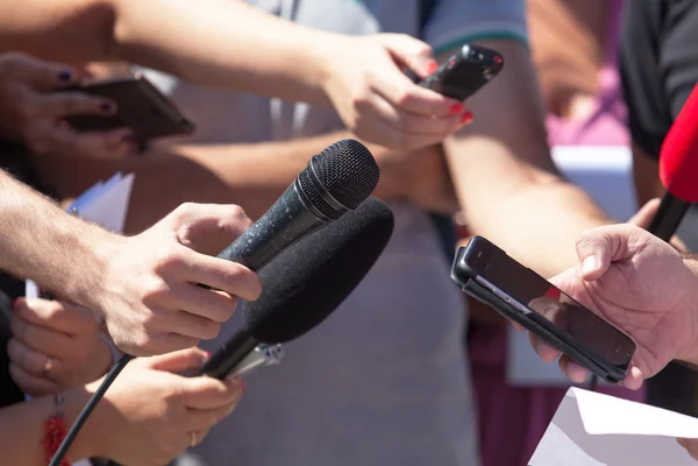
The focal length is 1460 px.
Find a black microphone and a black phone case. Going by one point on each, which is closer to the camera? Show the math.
Black microphone: pixel (304, 287), depth ≈ 97.9 cm
Black phone case: pixel (531, 323), depth ≈ 87.3 cm
Compare the depths: 87.3 < 97.9
Answer: black phone case
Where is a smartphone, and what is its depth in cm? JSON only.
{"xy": [542, 309], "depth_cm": 87.7}
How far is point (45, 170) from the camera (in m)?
1.287
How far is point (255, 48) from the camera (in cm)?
121.5
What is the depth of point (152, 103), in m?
1.277
